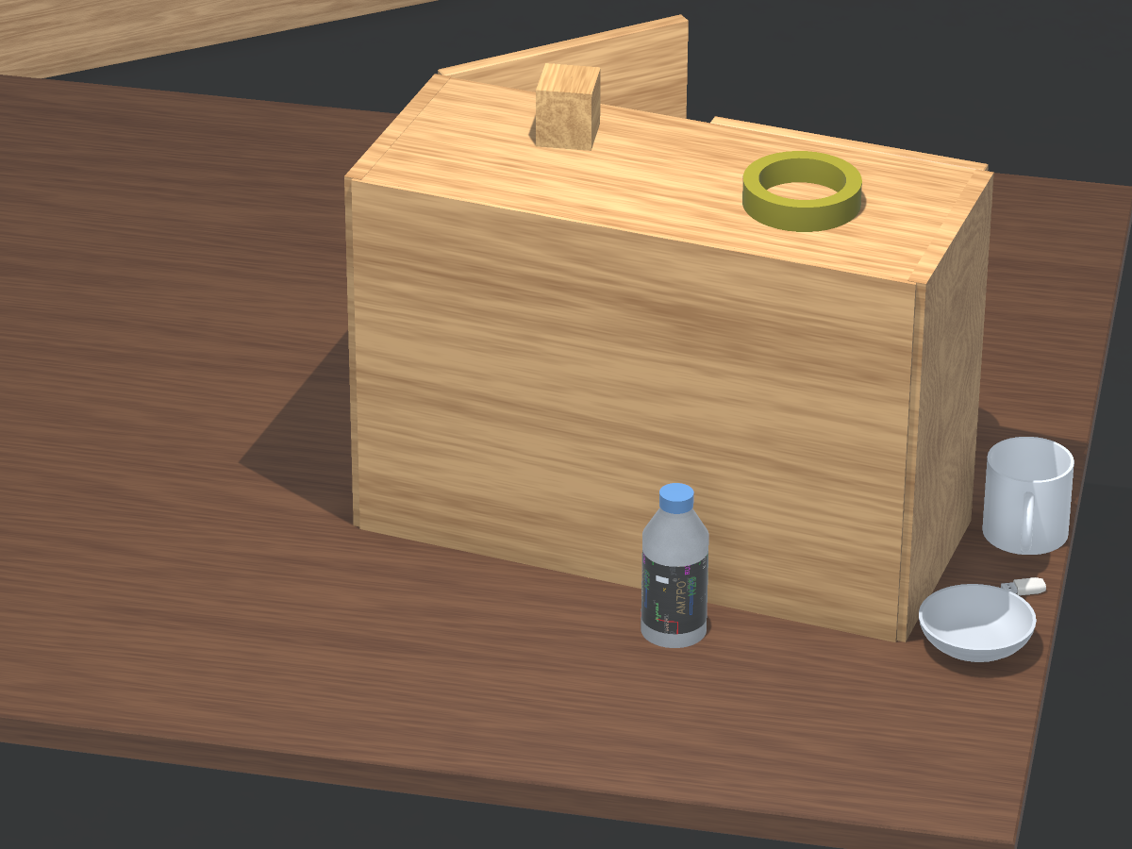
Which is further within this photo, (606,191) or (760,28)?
(760,28)

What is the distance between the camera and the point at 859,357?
11.811ft

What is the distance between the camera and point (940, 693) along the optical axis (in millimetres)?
3670

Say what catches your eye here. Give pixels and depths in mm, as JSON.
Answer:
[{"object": "bowl", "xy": [976, 622], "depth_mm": 3756}]

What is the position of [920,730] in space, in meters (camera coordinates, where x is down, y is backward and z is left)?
(0.263, -3.624, -0.305)

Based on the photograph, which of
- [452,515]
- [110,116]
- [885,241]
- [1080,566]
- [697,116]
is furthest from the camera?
[697,116]

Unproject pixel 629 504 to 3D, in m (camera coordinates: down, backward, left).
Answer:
(0.071, -3.765, -0.057)

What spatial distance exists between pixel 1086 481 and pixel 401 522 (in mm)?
1745

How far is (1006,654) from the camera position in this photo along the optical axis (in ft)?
12.097

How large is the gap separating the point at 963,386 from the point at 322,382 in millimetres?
687

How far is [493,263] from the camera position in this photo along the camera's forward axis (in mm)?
3687

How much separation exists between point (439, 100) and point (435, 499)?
36.3 centimetres

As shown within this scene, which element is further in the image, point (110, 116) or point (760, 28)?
point (760, 28)

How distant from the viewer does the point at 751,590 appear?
3765mm

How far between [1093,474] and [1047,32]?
1.273 metres

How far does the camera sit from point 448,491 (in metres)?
3.830

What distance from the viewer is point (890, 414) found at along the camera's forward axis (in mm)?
3618

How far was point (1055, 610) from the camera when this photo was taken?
3780 mm
